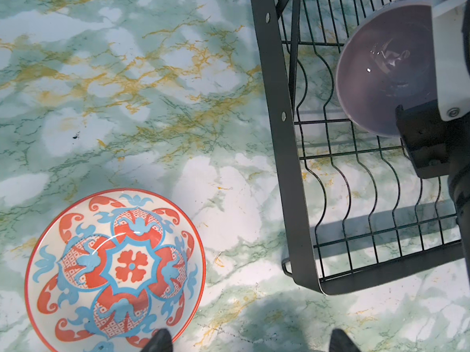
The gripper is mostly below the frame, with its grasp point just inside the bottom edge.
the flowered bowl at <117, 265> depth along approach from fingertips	5.0 inches
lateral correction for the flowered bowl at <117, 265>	Left
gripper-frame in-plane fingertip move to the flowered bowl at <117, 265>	4.6 inches left and 3.0 inches down
